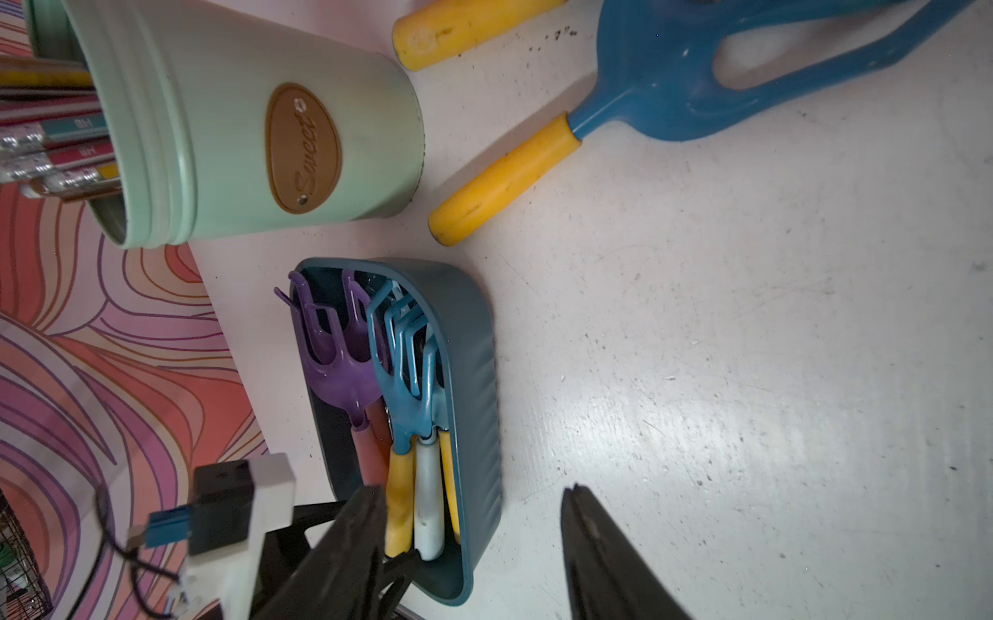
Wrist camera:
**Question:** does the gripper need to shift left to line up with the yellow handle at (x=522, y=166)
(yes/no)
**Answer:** No.

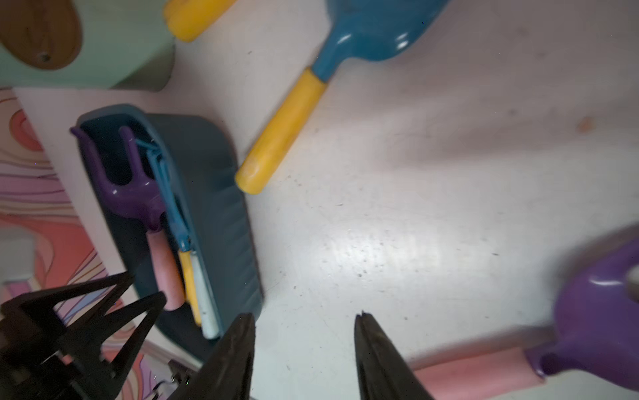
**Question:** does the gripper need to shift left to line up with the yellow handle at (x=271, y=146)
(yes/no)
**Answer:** Yes.

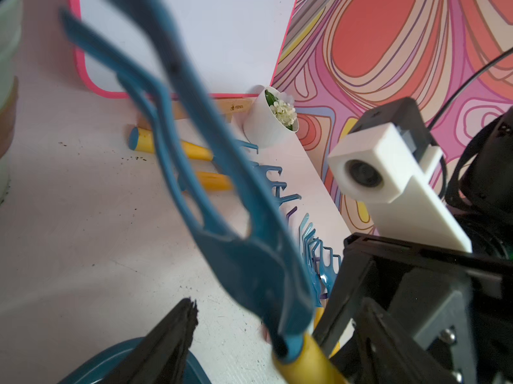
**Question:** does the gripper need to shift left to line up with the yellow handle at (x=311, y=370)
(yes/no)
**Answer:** No.

